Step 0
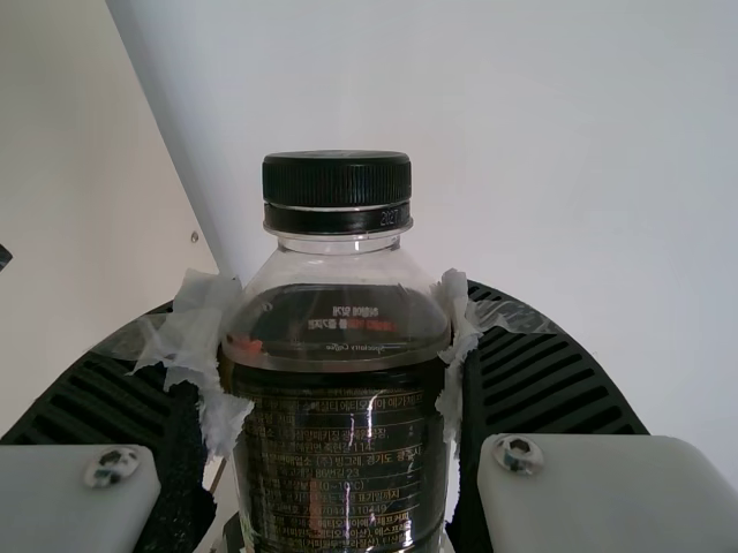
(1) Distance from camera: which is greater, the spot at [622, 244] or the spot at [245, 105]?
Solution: Of the spot at [622, 244] and the spot at [245, 105], the one with the larger depth is the spot at [622, 244].
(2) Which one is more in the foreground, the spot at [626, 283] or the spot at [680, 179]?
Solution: Of the two, the spot at [626, 283] and the spot at [680, 179], the one nearest the camera is the spot at [680, 179].
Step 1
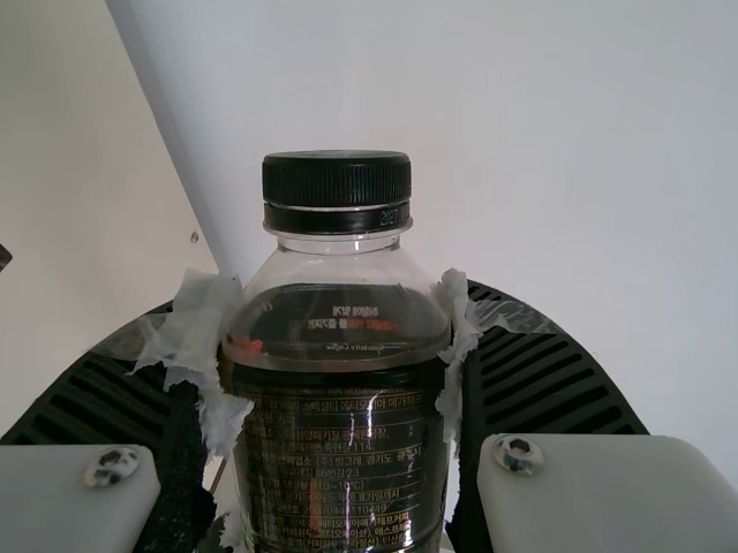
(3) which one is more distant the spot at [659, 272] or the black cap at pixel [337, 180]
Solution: Of the spot at [659, 272] and the black cap at pixel [337, 180], the more distant from the viewpoint is the spot at [659, 272].
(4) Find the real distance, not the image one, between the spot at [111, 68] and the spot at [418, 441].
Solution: The distance from the spot at [111, 68] to the spot at [418, 441] is 39.5 cm.
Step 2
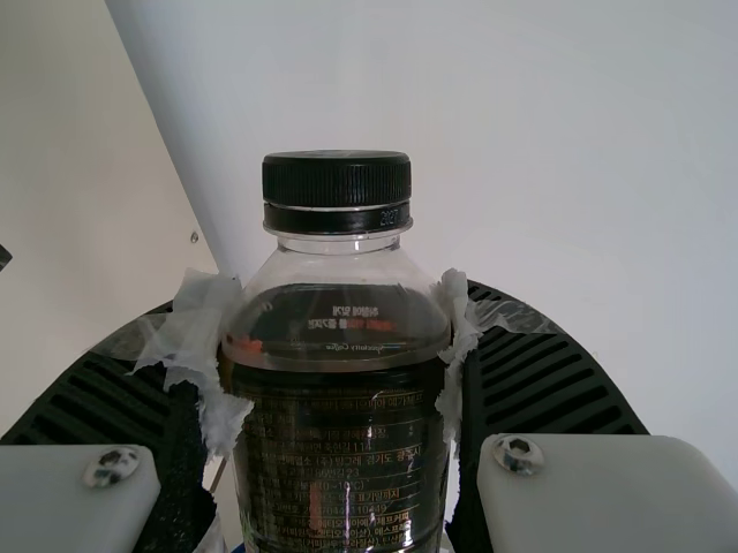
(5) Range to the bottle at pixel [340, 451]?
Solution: The bottle at pixel [340, 451] appears at a camera distance of 9.4 cm.
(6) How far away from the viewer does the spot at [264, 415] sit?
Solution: The spot at [264, 415] lies at roughly 9.5 cm from the camera.
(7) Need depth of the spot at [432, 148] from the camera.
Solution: Relative to the camera, the spot at [432, 148] sits at a depth of 44.9 cm.
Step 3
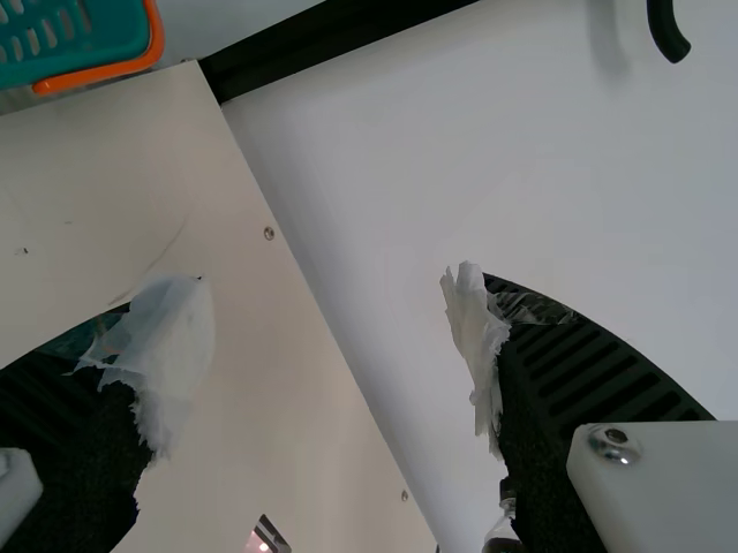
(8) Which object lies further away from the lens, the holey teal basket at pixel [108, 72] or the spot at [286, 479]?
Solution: As for the holey teal basket at pixel [108, 72] and the spot at [286, 479], the farther away is the spot at [286, 479].
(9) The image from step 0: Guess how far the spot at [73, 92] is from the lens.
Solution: The depth at the spot at [73, 92] is 33.2 cm.
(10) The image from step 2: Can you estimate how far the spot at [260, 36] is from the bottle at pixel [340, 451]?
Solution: In the real scene, the bottle at pixel [340, 451] and the spot at [260, 36] are separated by 38.0 cm, point to point.
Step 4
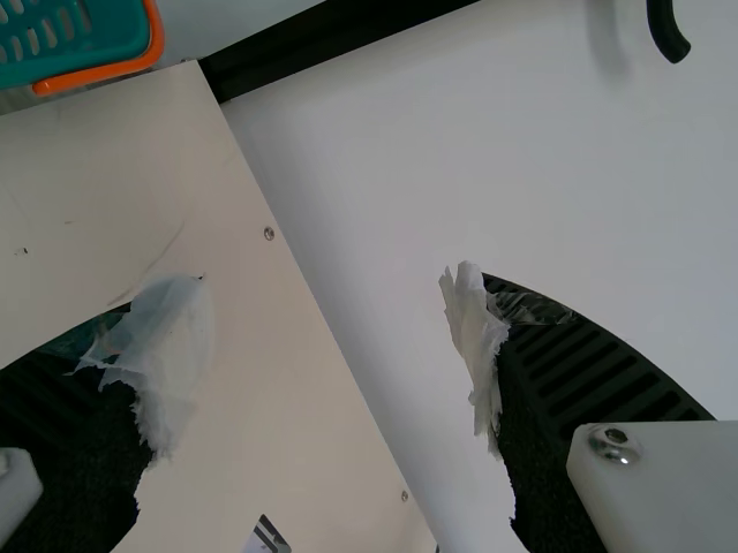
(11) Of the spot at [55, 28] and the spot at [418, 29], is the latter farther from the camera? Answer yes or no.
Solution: Yes
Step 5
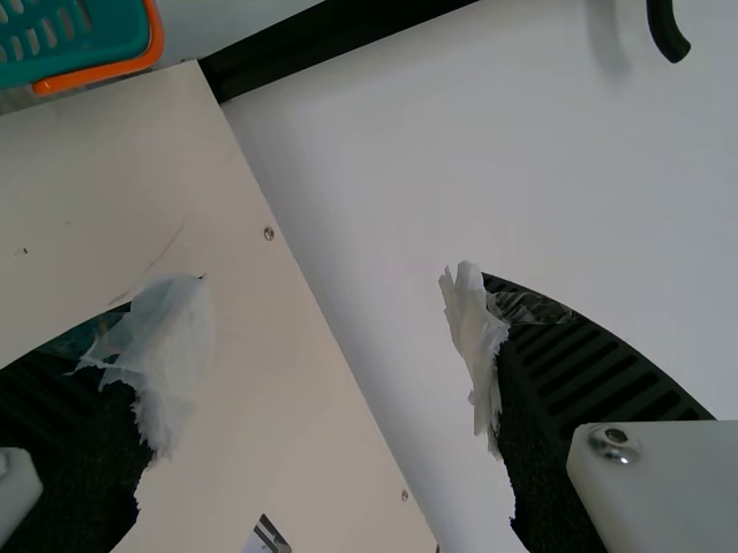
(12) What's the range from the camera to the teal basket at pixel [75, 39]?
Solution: The estimated depth of the teal basket at pixel [75, 39] from the camera is 26.9 cm.
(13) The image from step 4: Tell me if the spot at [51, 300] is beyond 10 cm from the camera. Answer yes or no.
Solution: Yes
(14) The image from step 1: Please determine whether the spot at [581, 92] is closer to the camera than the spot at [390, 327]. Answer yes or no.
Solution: No
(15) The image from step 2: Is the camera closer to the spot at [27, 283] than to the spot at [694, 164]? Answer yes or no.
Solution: Yes
